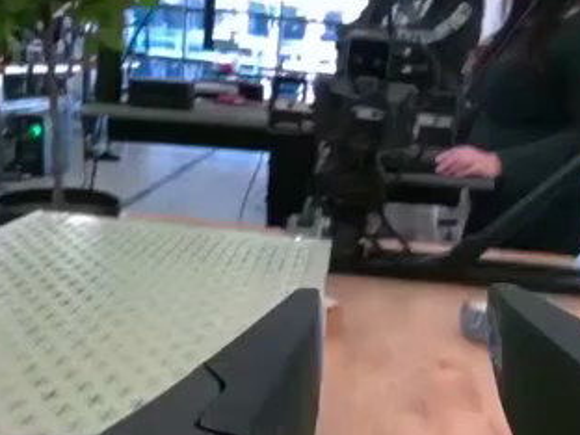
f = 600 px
[request] nearer the camera? point (218,140) or point (294,432)
Format: JSON
[reply] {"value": "point (294,432)"}
[request] Please identify which of point (315,357) and point (510,171) is nearest the camera. Format: JSON
[reply] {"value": "point (315,357)"}
[request] Quick check: how far is point (380,430) from point (294,432) (cm)? Format: JSON
[reply] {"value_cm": 39.1}
[request] Could you check if point (380,430) is closer to the camera than 80 cm? Format: JSON
[reply] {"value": true}
[request] Camera-to-point (307,376) range (cm)? Format: JSON
[reply] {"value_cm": 8.8}
[request] Point (307,376) is how far from point (335,342) (cm)? Format: JSON
[reply] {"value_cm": 50.2}
[request] how far between point (315,357) and point (218,140)
Answer in cm. Format: JSON
[reply] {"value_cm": 104.0}
[request] depth of point (335,342)
Answer in cm. Format: JSON
[reply] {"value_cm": 57.9}
